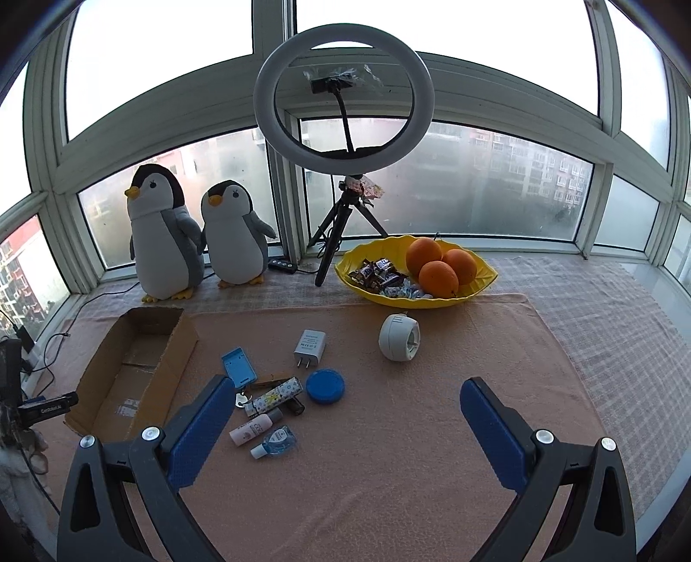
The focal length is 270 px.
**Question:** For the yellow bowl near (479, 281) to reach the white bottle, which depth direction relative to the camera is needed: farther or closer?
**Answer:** Closer.

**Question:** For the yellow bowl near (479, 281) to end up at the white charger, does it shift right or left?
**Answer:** Left.

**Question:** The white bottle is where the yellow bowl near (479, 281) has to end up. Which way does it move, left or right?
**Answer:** Left.

